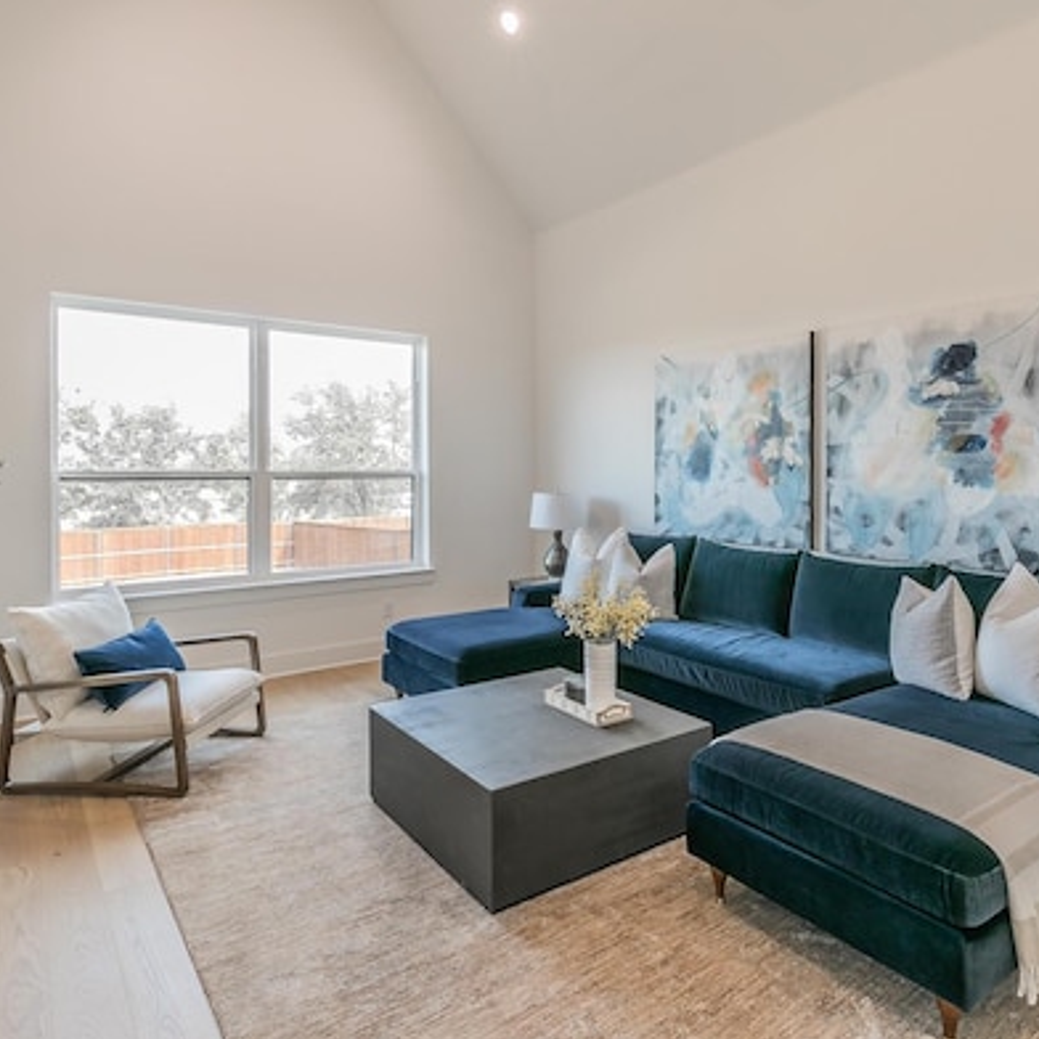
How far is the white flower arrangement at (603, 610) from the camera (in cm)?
287.2
